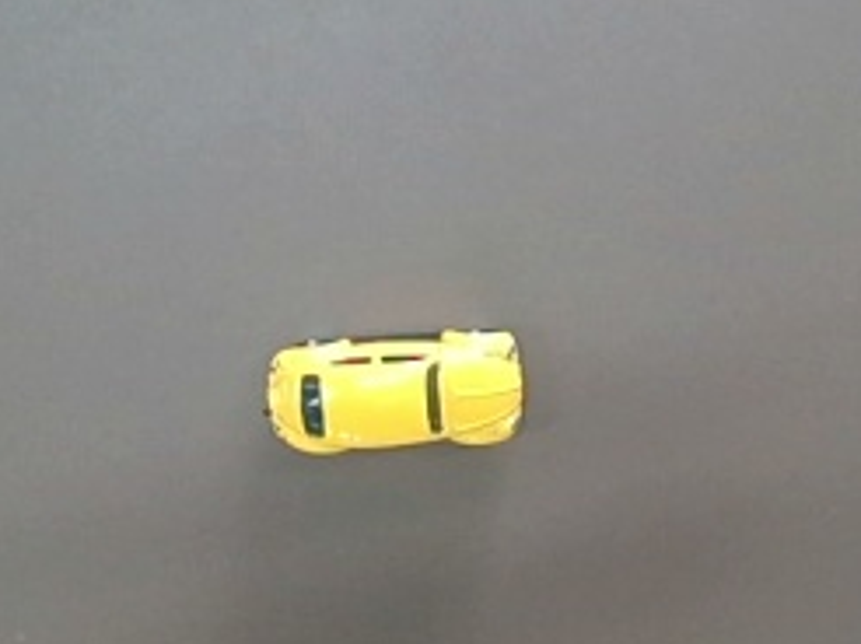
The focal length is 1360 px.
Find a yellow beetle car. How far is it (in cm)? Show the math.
Location: (362, 390)
Endpoints: (266, 398), (522, 385)
Size in pixels = √((522 - 266)² + (398 - 385)²) = 256 px
Real size ≈ 10.6 cm
Depth = focal length · real size / size in pixels = 1360 · 10.6 / 256 = 56.3 cm
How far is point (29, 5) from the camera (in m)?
0.556
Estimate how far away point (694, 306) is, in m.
0.577
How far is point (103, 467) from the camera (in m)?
0.588
